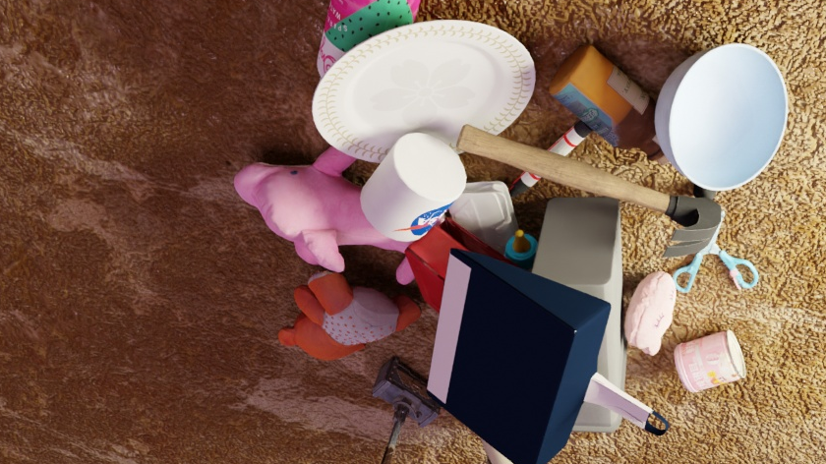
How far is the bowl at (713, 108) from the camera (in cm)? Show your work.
Edges: (722, 44), (722, 190)
Physical span ≈ 15.5 cm
Span in pixels = 190 - 44 = 146 px
Focal length ≈ 900 px
Depth = focal length * physical span / span in pixels = 900 * 15.5 / 146 = 95.5 cm
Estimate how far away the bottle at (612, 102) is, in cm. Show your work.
Edges: (559, 67), (662, 156)
Physical span ≈ 15.0 cm
Span in pixels = sqrt((662 - 559)^2 + (156 - 67)^2) = 136 px
Depth = focal length * physical span / span in pixels = 900 * 15.0 / 136 = 99.3 cm
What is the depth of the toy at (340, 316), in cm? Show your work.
Edges: (294, 290), (406, 328)
Physical span ≈ 15.9 cm
Span in pixels = sqrt((406 - 294)^2 + (328 - 290)^2) = 118 px
Depth = focal length * physical span / span in pixels = 900 * 15.9 / 118 = 121.3 cm
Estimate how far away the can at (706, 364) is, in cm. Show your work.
Edges: (676, 370), (742, 352)
Physical span ≈ 9.0 cm
Span in pixels = sqrt((742 - 676)^2 + (370 - 352)^2) = 68 px
Depth = focal length * physical span / span in pixels = 900 * 9.0 / 68 = 119.1 cm
